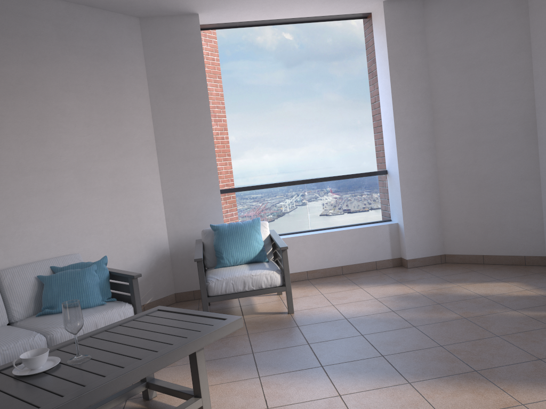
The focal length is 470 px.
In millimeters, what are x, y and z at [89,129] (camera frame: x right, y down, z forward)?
(-1630, -671, 4208)

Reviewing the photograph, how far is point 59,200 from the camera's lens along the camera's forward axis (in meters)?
3.96

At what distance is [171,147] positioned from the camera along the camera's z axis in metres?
4.81

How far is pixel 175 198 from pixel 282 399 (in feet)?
8.94

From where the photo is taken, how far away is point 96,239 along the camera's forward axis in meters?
4.21

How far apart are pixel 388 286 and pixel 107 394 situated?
322 cm

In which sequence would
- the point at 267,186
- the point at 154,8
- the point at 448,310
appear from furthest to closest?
the point at 267,186 > the point at 154,8 > the point at 448,310

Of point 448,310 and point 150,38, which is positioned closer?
point 448,310

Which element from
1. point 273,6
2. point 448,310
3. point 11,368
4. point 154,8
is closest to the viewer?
point 11,368

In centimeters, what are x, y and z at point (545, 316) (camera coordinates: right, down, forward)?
(195, 80, 338)

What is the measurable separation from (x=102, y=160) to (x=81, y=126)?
1.12ft

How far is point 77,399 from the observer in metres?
1.84

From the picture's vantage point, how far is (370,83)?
18.6ft

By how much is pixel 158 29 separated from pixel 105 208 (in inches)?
73.9

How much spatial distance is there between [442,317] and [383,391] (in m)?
1.25

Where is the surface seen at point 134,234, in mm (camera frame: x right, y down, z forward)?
(-1331, 289, 4530)

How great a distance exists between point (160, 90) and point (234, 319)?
296 centimetres

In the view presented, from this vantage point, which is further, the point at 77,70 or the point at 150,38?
the point at 150,38

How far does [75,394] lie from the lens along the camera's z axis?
1.86 meters

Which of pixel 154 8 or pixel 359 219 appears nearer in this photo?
pixel 154 8

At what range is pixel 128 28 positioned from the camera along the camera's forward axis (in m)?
4.59

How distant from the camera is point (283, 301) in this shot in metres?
4.52

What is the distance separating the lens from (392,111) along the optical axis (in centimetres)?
512
